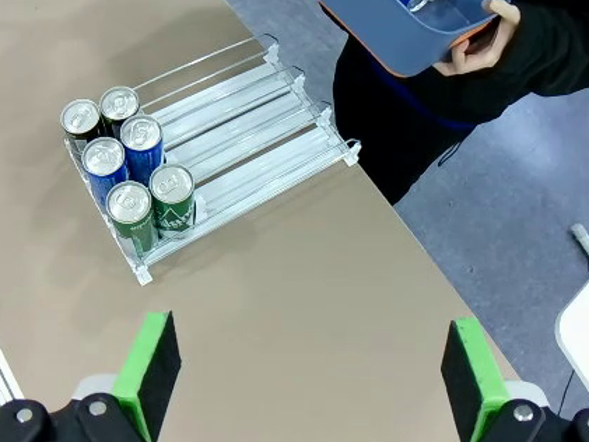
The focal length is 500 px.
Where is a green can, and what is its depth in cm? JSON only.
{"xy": [171, 182], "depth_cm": 56.5}
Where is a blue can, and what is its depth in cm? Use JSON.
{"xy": [105, 168], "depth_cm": 55.5}
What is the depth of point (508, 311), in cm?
173.3
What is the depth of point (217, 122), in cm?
76.8
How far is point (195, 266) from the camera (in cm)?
66.9
